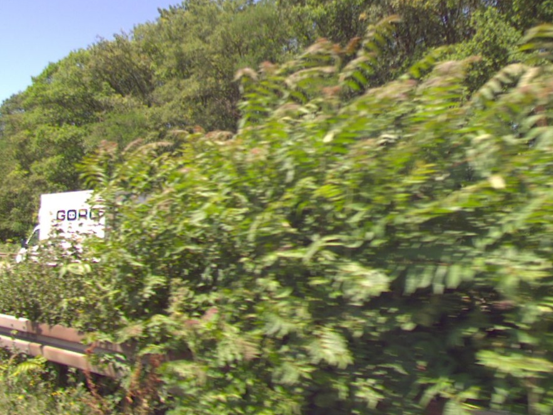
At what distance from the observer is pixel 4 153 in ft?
219

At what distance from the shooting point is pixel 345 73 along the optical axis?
3.45 meters

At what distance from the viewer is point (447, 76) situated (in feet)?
9.29

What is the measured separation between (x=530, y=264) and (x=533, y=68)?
1.15 m

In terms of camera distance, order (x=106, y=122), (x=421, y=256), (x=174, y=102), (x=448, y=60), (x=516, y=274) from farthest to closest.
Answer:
(x=106, y=122), (x=174, y=102), (x=448, y=60), (x=421, y=256), (x=516, y=274)

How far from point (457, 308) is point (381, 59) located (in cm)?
144

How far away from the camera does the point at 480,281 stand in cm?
245

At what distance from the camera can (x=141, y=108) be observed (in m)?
53.3

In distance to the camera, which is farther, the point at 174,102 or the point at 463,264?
the point at 174,102

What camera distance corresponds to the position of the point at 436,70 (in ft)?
9.85

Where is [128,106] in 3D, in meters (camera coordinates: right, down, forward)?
(-11.60, -7.70, 49.65)

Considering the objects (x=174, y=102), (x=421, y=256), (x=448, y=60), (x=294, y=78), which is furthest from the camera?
(x=174, y=102)

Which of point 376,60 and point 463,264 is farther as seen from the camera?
point 376,60

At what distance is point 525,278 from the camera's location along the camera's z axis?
237cm

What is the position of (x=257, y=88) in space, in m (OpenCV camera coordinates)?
(-0.11, -0.70, 3.80)

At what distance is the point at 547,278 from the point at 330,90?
6.07ft

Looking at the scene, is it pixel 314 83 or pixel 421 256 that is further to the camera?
pixel 314 83

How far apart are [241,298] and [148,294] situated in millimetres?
3305

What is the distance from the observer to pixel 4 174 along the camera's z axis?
211 ft

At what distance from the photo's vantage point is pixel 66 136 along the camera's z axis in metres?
52.5

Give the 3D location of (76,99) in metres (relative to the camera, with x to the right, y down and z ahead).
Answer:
(-17.54, -9.16, 55.57)

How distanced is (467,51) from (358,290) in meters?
1.38

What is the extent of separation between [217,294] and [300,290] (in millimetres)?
4406
